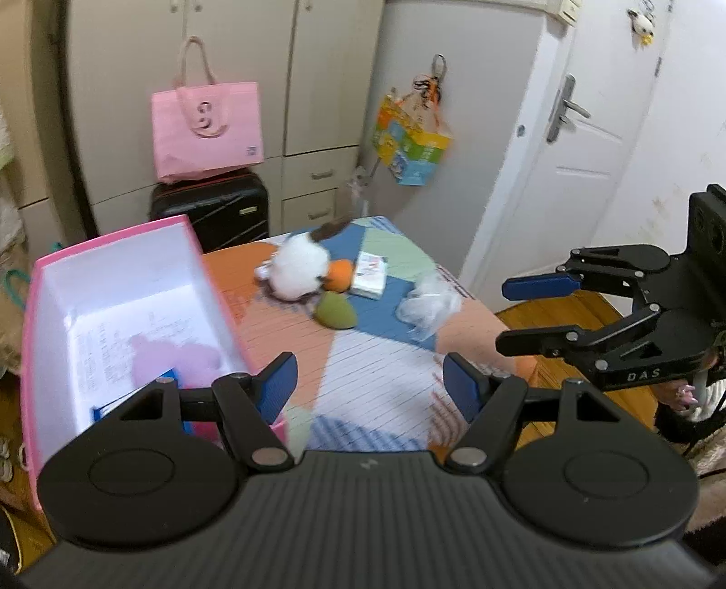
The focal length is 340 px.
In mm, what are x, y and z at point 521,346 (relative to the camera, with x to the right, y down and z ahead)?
(90, 39, 180)

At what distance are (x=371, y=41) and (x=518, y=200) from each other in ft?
2.545

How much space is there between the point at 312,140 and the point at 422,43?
534mm

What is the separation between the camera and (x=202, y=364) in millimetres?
298

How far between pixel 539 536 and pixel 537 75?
92.9 centimetres

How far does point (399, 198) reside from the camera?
4.043 ft

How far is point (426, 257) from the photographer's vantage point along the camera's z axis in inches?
21.88

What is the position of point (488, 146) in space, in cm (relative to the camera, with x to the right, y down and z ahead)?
(33.4, -36.6, 83.5)

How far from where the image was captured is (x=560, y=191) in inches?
40.86

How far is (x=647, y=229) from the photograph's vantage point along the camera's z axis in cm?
120.1

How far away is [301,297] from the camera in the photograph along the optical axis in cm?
41.9

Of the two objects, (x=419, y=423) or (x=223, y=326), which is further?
(x=419, y=423)

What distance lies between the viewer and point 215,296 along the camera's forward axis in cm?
28.0

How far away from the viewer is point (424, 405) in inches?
13.62

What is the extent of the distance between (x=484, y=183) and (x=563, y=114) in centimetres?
33.3

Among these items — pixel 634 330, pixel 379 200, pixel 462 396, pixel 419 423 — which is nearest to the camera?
pixel 462 396

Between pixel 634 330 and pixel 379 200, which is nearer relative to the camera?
pixel 634 330

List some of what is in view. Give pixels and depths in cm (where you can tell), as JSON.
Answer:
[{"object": "pink tote bag", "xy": [207, 127], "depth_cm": 78.8}, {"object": "pink box", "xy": [32, 345]}, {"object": "small tissue packet", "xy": [370, 277], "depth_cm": 45.8}, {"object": "lilac plush", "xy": [182, 358], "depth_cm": 29.5}, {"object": "blue tissue pack", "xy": [110, 406]}, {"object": "white door", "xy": [586, 150], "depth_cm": 95.7}]
